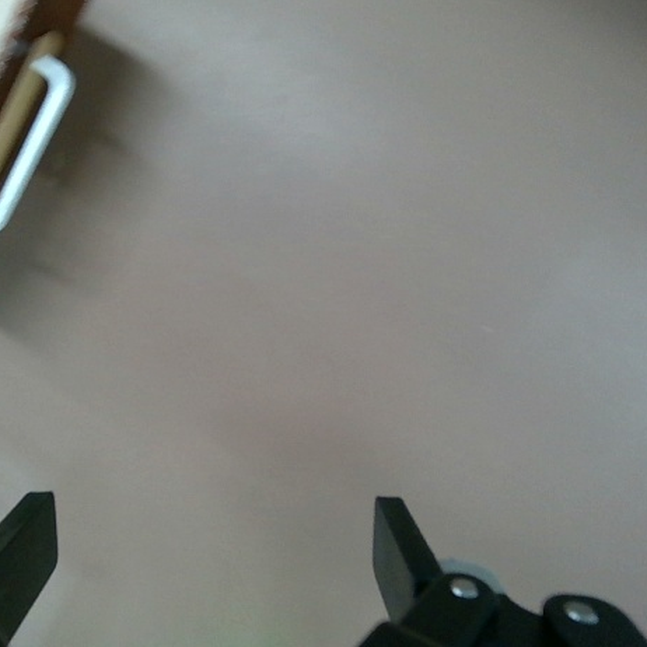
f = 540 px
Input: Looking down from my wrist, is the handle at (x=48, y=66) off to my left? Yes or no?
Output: yes
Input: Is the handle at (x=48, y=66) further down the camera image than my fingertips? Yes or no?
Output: no
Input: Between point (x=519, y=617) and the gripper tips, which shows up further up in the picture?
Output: the gripper tips
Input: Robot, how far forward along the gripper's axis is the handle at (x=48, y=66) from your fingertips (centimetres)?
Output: about 33.4 cm
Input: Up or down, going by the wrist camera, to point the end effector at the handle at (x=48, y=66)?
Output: up
